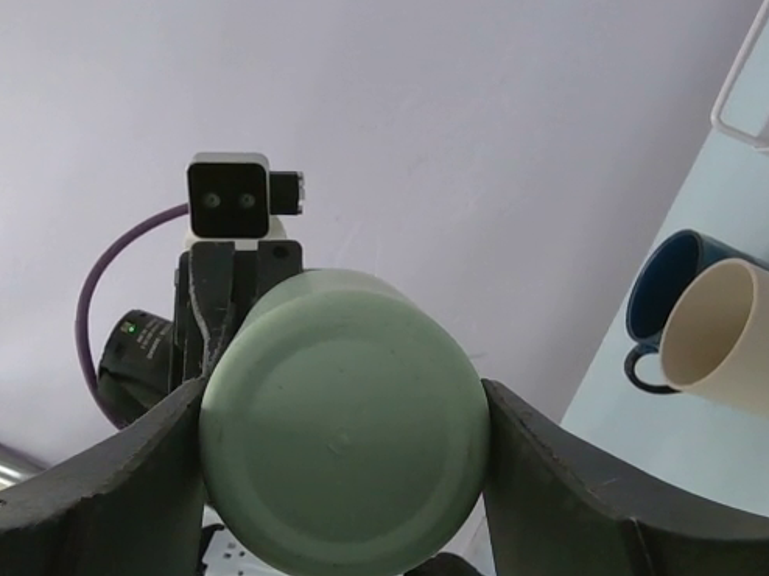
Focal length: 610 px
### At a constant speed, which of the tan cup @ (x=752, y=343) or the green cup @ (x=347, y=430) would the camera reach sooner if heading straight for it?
The green cup

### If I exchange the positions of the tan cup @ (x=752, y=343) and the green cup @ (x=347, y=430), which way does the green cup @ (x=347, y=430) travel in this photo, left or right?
Right

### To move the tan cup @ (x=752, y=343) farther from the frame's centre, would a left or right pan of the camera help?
Left

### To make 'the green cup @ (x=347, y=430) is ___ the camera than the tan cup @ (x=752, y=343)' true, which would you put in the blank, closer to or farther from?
Closer to

